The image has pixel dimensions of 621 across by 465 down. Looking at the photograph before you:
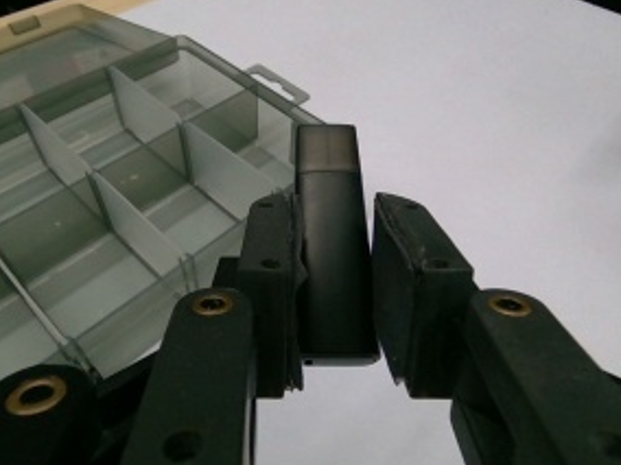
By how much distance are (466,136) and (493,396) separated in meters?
0.256

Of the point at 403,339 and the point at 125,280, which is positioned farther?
the point at 125,280

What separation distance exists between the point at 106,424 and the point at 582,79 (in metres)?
0.387

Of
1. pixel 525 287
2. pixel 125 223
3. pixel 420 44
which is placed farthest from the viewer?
pixel 420 44

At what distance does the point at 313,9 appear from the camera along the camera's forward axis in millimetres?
382

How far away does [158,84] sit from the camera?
280 mm

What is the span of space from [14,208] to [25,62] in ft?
0.432

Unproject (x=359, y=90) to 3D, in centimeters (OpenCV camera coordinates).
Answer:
(3.3, -9.5, 31.8)

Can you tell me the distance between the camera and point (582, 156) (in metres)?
0.293

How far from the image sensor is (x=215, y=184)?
23.4 cm

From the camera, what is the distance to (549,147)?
11.64 inches

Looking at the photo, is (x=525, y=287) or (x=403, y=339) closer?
(x=403, y=339)

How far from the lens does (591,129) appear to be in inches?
12.23

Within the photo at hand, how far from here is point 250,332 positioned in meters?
0.066

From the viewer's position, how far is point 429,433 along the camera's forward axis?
18.2 centimetres

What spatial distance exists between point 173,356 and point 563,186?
272mm

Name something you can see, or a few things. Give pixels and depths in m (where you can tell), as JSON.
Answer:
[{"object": "open clear organizer box", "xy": [47, 223]}, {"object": "small dark bar", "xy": [333, 243], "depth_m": 0.100}]

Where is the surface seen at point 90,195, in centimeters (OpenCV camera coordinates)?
(-9.6, -1.6, 20.4)
